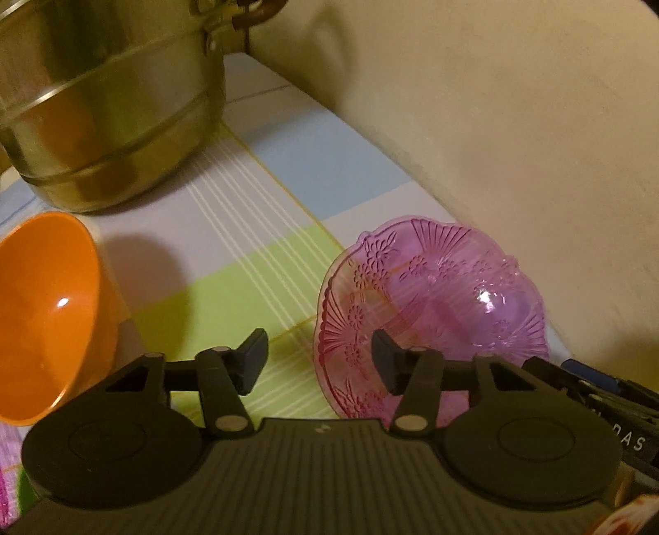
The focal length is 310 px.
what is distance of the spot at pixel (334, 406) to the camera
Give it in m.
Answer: 0.154 m.
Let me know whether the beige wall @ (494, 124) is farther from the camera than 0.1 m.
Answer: Yes.
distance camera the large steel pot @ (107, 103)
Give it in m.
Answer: 0.159 m.
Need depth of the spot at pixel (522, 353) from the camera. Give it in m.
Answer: 0.188 m.
